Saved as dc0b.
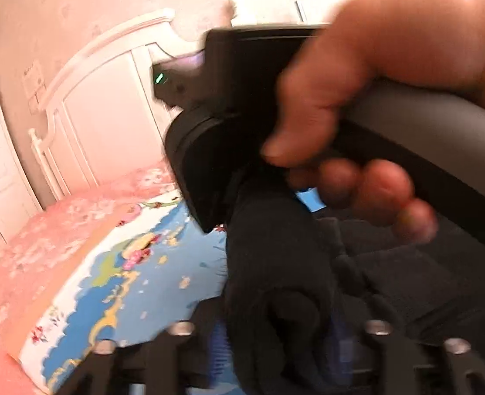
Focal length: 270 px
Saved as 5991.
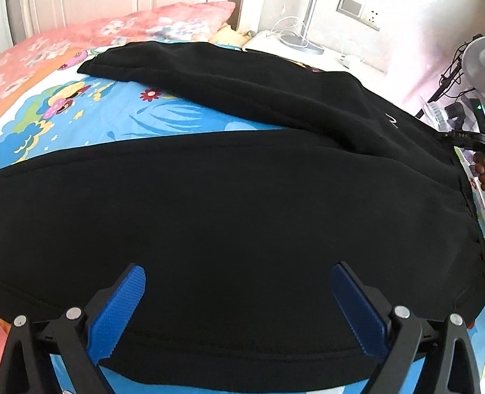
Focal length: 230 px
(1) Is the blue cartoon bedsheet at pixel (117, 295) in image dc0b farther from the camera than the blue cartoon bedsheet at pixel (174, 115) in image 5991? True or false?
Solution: true
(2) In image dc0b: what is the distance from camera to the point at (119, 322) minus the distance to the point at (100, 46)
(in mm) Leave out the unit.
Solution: -647
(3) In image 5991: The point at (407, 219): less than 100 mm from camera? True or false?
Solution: false
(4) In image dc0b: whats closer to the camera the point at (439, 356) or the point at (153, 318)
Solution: point at (439, 356)
